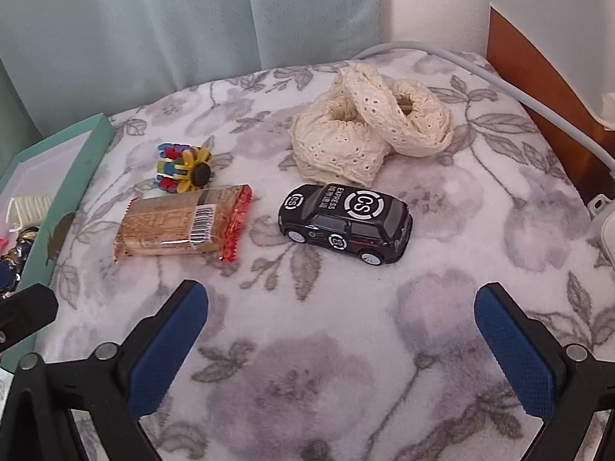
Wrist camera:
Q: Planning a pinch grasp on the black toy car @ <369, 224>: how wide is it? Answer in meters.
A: About 0.033 m
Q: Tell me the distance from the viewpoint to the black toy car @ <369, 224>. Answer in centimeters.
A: About 14.7 cm
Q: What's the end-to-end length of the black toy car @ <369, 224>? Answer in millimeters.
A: About 70 mm
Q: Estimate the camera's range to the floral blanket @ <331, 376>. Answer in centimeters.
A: About 12.4 cm
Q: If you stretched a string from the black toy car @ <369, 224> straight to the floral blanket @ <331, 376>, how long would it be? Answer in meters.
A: About 0.071 m
